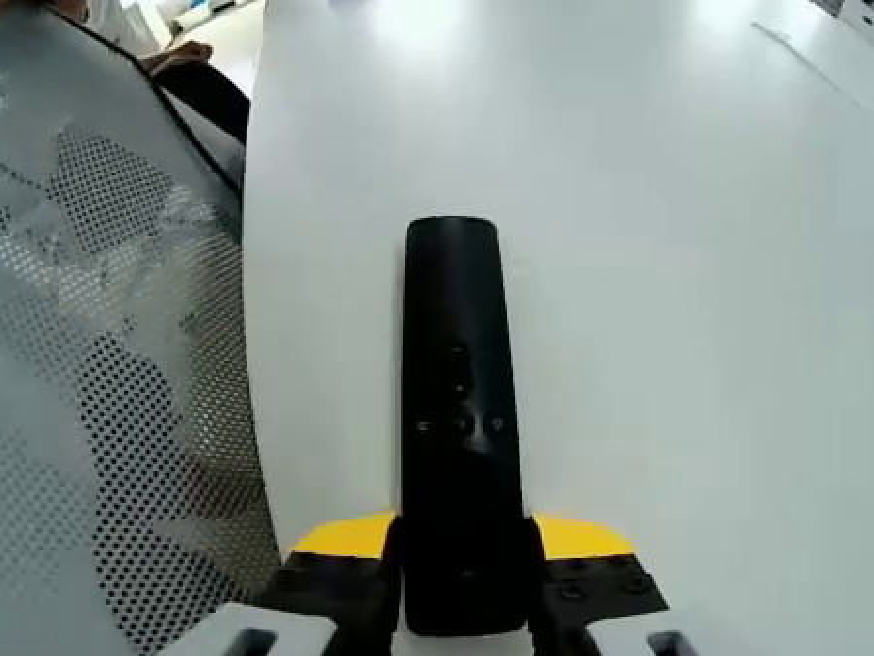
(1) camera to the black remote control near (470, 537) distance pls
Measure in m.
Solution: 0.107 metres
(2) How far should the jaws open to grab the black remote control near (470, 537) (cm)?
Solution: 3.4 centimetres
